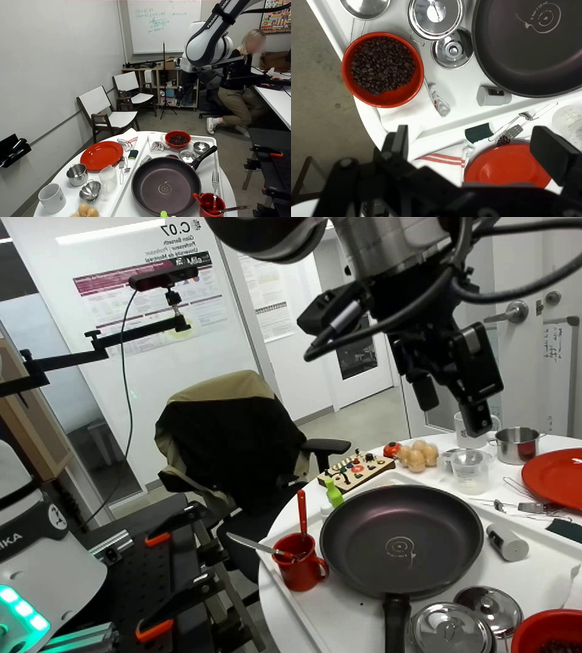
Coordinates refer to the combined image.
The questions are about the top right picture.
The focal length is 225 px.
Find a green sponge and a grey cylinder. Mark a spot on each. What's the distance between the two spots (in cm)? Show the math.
Green sponge: pixel (478, 133), depth ≈ 57.2 cm
Grey cylinder: pixel (493, 96), depth ≈ 49.8 cm
Offset in the image plane ≈ 9.2 cm
Depth offset = 57.2 − 49.8 = 7.4 cm
Distance = √(offset in the image plane² + depth offset²) = √(9.2² + 7.4²) = 11.8 cm
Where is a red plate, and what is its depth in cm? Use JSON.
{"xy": [505, 165], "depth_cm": 64.2}
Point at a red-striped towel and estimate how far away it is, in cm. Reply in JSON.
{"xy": [442, 159], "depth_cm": 61.4}
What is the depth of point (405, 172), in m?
0.100
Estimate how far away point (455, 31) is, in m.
0.454
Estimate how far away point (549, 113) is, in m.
0.571
